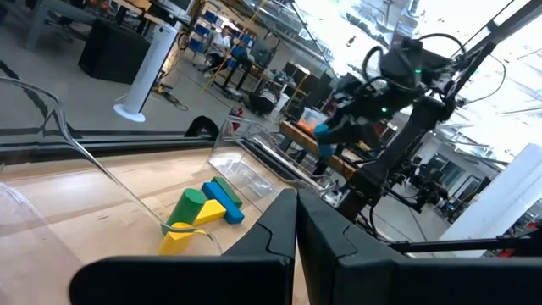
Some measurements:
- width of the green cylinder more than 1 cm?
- Yes
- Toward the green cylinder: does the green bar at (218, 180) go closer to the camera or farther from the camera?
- Closer
